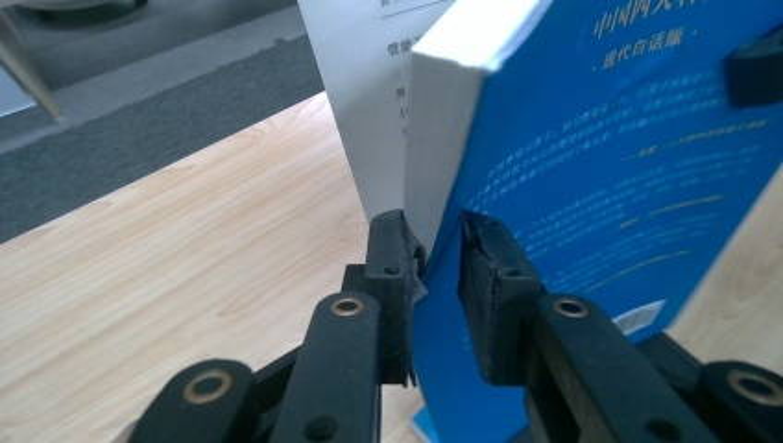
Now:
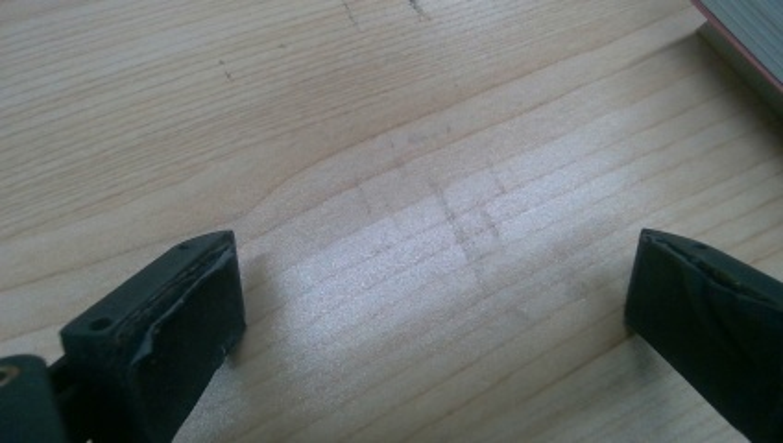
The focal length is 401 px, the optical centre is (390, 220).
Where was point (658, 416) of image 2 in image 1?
out of view
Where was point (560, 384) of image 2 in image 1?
out of view
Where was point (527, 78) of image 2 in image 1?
out of view
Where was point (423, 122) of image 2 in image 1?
out of view
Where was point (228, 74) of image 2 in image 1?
out of view
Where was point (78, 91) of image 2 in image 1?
out of view
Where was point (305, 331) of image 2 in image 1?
out of view
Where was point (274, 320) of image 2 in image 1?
out of view
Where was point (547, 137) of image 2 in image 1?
out of view
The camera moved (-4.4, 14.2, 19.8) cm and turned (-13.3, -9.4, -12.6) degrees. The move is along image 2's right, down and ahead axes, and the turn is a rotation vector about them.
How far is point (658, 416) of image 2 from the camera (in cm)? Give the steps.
Match in image 1: out of view, so can't triangulate
Depth by eye ≈ 9.0 cm
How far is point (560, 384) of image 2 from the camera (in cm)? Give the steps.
Match in image 1: out of view, so can't triangulate
Depth by eye ≈ 9.2 cm
